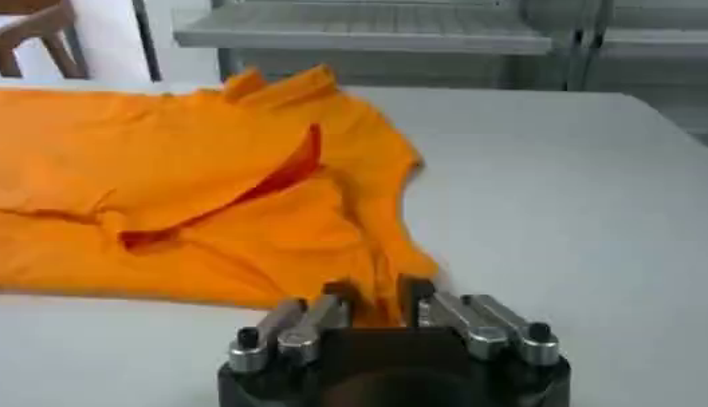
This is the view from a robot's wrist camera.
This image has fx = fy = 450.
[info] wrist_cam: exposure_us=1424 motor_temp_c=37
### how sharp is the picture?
a bit soft and blurry

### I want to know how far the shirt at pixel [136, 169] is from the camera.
36 cm

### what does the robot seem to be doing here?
it seems to be handling or folding a piece of clothing on a table.

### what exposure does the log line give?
the log gives an exposure of 1424 microseconds.

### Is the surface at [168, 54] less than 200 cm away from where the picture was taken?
yes

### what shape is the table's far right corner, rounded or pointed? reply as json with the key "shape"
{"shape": "rounded"}

